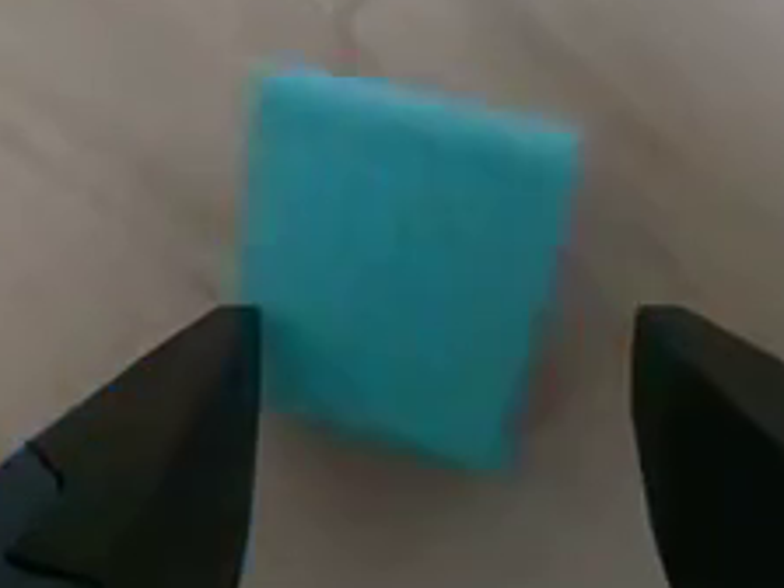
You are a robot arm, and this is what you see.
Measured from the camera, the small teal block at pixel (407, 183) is 10.7 cm away.
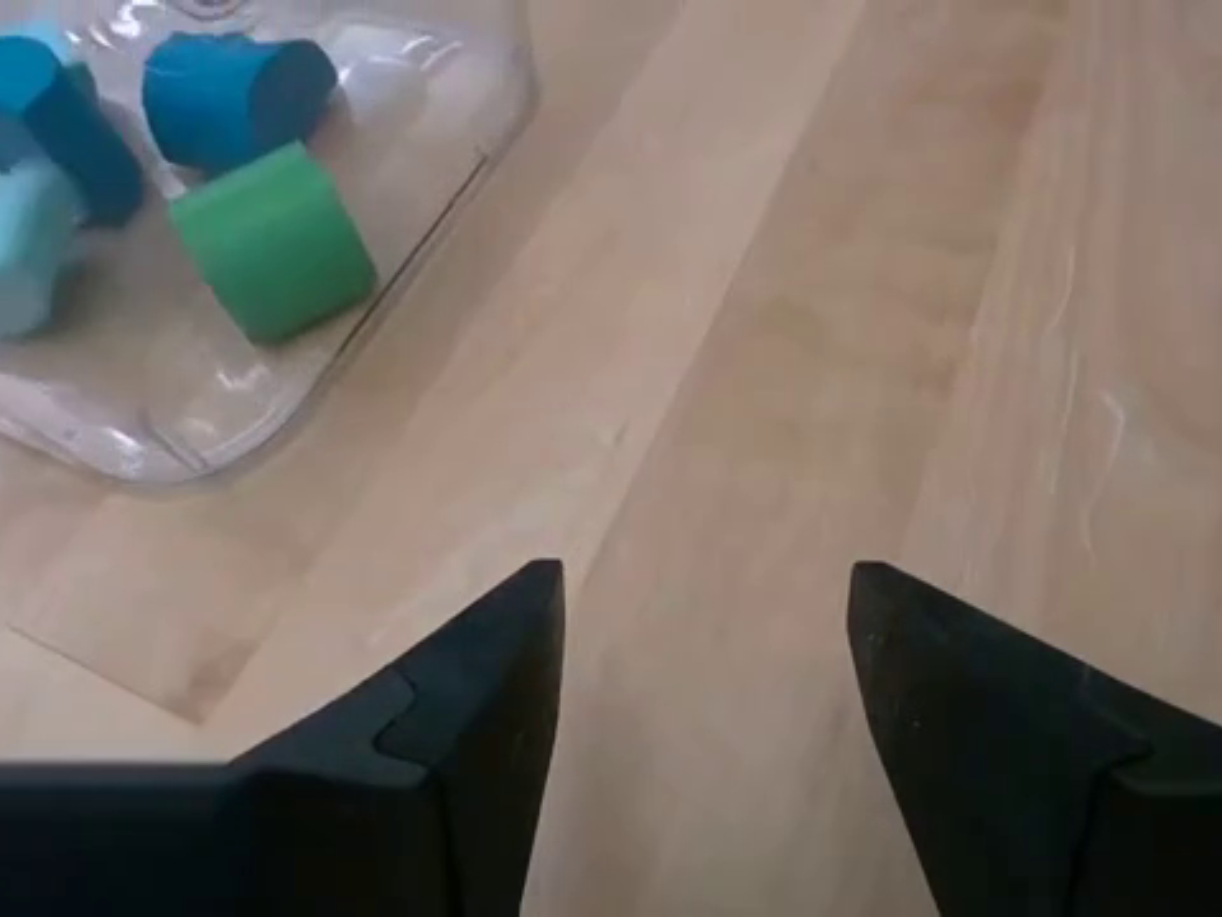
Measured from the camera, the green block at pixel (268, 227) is 16.0 cm away.
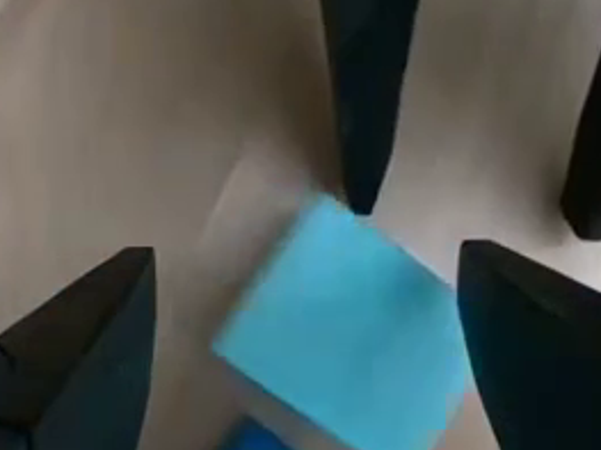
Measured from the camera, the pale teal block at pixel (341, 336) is 11.7 cm away.
